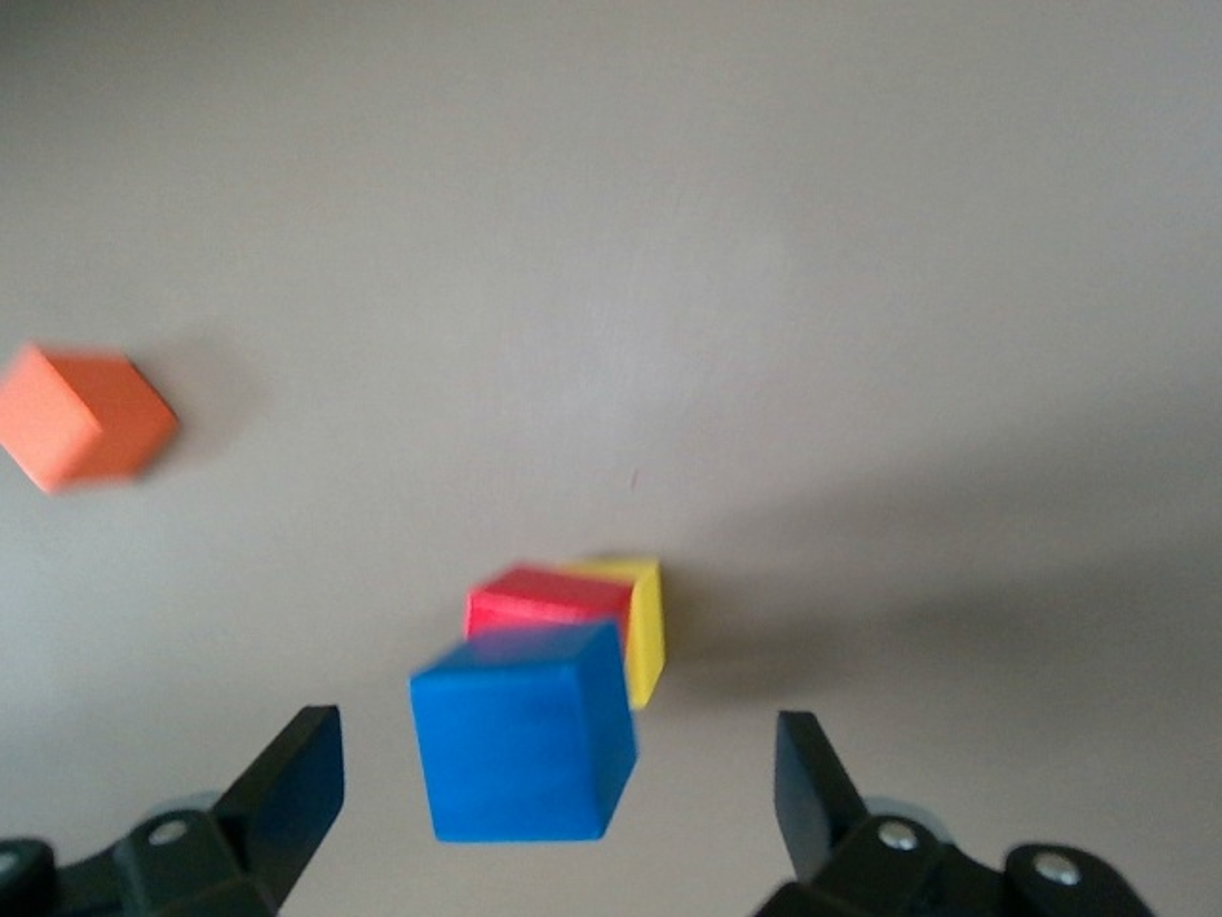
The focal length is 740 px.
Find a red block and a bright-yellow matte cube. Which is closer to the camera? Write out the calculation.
Red block: at (527, 597), depth ≈ 26.0 cm
Bright-yellow matte cube: at (642, 572), depth ≈ 30.9 cm
Comparison: 26.0 < 30.9
Closer to the camera: red block
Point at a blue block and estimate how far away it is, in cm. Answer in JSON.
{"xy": [524, 717], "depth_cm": 20.1}
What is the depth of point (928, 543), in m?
0.306
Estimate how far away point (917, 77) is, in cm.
29.2
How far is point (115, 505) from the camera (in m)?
0.393
